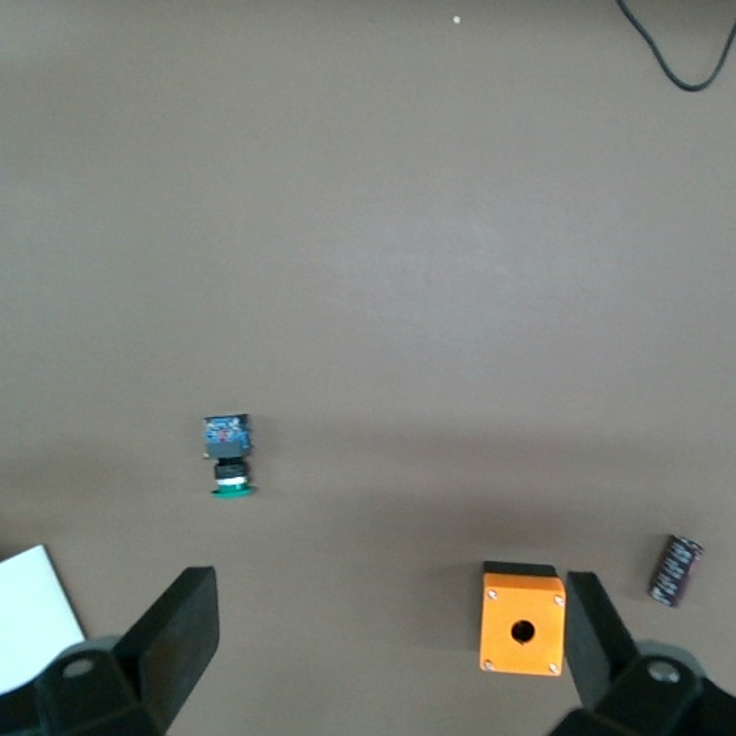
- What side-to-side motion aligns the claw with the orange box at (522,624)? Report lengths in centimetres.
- right 9.3 centimeters
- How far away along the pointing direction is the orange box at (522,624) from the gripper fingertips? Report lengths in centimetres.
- 35.4 centimeters
